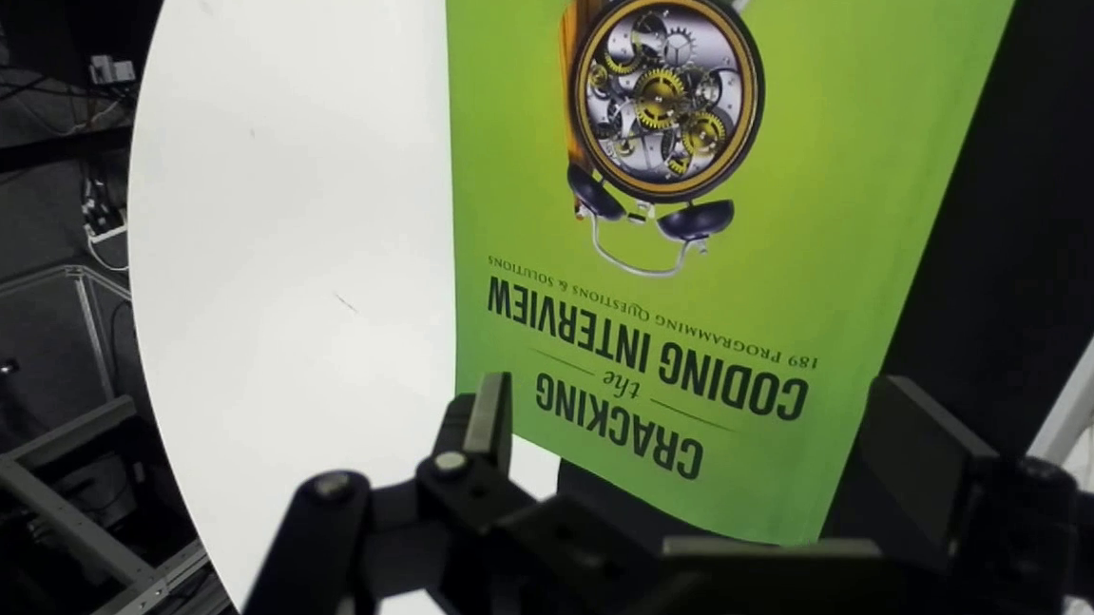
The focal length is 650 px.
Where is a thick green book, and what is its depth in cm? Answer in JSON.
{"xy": [719, 232], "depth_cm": 21.5}
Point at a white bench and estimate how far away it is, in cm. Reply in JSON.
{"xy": [290, 261], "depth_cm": 42.0}
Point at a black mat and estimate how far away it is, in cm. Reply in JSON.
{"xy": [995, 213], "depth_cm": 21.7}
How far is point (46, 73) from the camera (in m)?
1.00
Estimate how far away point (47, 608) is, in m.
1.86
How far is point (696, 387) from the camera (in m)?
0.24
